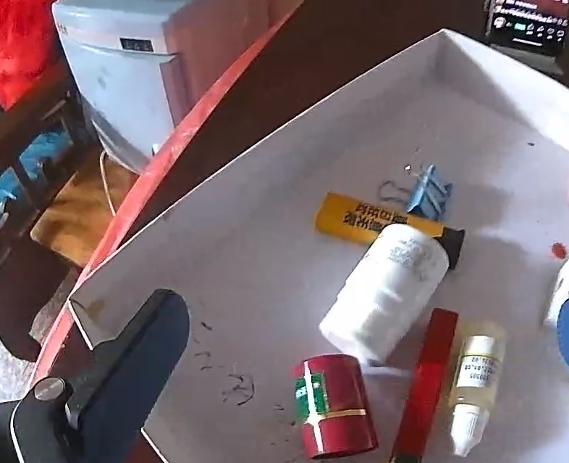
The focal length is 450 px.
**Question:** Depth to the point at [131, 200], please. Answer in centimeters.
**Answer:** 30.3 cm

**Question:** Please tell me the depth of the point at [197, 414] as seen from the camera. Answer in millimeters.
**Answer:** 191 mm

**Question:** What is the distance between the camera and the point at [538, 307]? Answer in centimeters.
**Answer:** 20.3 cm

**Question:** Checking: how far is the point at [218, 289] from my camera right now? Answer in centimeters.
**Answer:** 22.8 cm

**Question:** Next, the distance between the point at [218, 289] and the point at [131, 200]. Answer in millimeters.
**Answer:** 117 mm

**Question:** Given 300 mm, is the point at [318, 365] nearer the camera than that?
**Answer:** Yes

